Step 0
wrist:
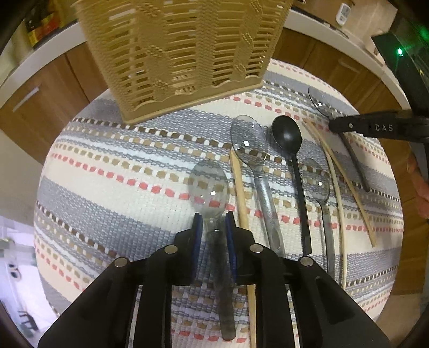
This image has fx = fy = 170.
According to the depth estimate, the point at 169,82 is 0.13 m from the camera.
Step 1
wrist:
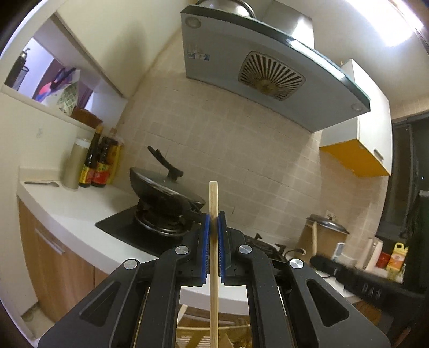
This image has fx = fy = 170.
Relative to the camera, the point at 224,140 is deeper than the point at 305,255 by 0.25 m.
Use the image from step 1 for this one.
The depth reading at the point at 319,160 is 0.94 m.
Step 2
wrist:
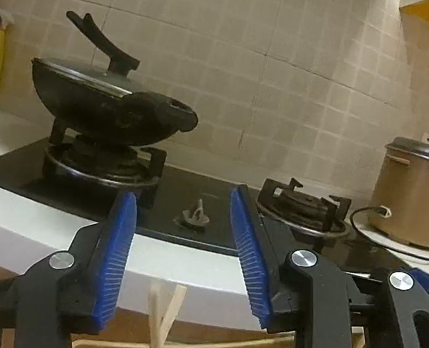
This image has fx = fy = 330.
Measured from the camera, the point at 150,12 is 0.79 m away.
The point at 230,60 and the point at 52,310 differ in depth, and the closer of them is the point at 52,310.
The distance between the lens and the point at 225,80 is 0.86 m.
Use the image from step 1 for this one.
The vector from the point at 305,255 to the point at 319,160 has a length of 0.63 m.
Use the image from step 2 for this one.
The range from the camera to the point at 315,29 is 0.87 m.
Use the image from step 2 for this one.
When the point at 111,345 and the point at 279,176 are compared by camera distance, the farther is the point at 279,176.
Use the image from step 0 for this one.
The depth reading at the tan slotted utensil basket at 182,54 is 0.11 m.
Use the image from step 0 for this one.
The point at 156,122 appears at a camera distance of 0.16 m.
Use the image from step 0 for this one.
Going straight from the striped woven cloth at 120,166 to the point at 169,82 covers 0.09 m.
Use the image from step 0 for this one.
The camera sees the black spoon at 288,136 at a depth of 0.15 m.
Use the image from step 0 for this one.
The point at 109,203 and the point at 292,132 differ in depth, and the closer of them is the point at 109,203.
